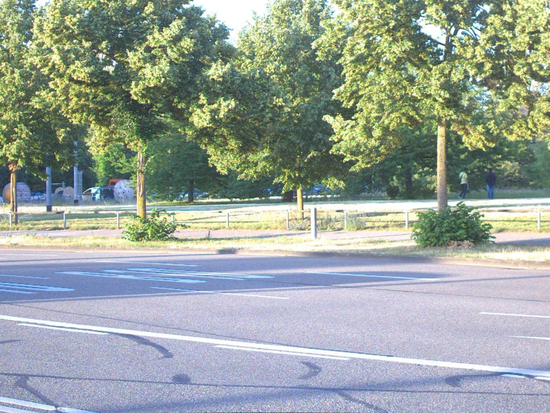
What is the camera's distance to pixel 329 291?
17.8 m

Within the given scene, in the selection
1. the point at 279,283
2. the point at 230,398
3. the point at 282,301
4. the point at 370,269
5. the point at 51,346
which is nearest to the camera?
the point at 230,398

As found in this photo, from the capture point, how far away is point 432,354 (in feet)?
36.3

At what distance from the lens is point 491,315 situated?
14.4 metres

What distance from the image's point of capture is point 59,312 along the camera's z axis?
14.6 metres

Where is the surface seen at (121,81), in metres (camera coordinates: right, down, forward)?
(-4.41, -3.56, 33.72)

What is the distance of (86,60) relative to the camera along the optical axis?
32115 mm

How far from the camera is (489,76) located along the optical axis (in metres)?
26.7

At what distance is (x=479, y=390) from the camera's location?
900 cm

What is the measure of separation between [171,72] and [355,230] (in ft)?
29.5

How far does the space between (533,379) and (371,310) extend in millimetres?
5583

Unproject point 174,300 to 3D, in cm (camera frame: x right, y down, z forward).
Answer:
(-140, 129, 1631)

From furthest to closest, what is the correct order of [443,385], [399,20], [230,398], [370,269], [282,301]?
[399,20] → [370,269] → [282,301] → [443,385] → [230,398]

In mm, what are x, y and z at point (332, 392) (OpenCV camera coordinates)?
(430, 1390, 8872)

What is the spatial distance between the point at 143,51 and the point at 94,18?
1.70 meters

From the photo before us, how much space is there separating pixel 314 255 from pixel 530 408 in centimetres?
1952

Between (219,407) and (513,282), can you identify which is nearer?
(219,407)

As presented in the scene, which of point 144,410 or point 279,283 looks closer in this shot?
point 144,410

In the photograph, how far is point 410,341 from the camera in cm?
1191

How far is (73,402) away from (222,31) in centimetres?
2705

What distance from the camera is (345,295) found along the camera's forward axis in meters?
17.2

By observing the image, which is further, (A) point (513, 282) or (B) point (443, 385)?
(A) point (513, 282)

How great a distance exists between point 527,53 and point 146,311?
16014mm
